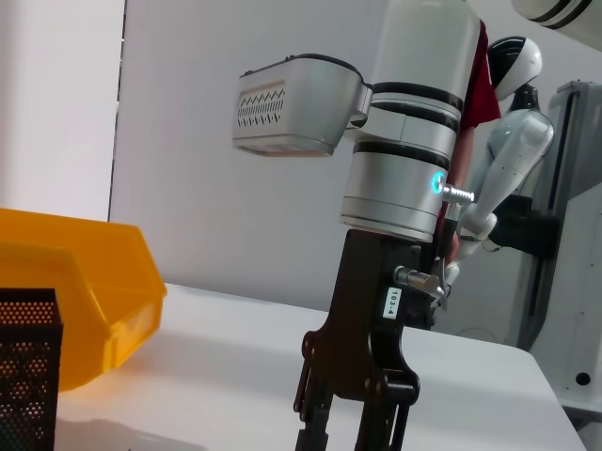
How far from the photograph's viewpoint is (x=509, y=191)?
177.9 cm

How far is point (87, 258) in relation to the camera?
0.540 m

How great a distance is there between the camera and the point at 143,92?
80.4cm

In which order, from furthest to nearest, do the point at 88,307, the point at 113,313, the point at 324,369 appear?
1. the point at 113,313
2. the point at 88,307
3. the point at 324,369

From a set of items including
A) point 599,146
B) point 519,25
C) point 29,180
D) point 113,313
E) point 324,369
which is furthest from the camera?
point 519,25

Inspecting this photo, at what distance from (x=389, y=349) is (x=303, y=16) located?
575 millimetres

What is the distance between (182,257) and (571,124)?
4.897 ft

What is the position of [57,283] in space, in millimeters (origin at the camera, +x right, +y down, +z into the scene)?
(-170, 40, 414)

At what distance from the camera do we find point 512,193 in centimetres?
198.1

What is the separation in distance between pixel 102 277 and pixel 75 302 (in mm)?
130

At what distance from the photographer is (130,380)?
0.488m

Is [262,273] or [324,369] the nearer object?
[324,369]

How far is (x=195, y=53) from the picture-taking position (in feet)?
2.585

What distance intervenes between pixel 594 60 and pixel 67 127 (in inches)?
78.20

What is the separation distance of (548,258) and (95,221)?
1.667m

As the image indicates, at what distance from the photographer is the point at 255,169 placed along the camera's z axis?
795 mm

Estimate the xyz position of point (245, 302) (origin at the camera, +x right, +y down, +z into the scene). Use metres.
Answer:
(-0.066, 0.100, 0.768)

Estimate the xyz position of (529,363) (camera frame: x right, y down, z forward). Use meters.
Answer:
(0.270, 0.157, 0.668)

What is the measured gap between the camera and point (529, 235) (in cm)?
191.2

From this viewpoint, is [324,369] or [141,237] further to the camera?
[141,237]

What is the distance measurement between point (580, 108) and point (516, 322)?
0.739 metres

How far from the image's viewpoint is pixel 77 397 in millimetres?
446

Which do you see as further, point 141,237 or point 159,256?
point 159,256
